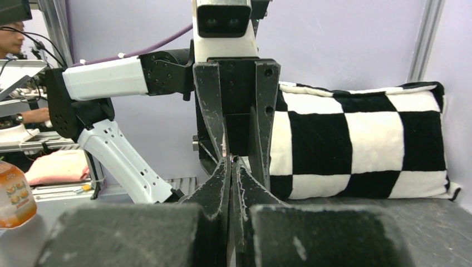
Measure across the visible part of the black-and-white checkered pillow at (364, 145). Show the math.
Actual size ~ 29.1 cm
Opposite edges: (364, 90), (364, 197)
Size in the image = 197 - 90 = 107 px
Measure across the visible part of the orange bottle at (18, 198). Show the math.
Actual size ~ 14.6 cm
Opposite edges: (18, 168), (18, 226)
Size in the image = 226 - 168 = 58 px
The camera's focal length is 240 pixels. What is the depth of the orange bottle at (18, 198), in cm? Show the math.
Distance = focal length * actual size / size in the image = 240 * 14.6 / 58 = 60.4 cm
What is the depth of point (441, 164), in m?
0.639
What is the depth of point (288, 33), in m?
0.681
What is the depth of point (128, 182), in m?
0.443
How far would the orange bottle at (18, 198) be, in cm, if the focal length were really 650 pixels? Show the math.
Distance = focal length * actual size / size in the image = 650 * 14.6 / 58 = 163.6 cm
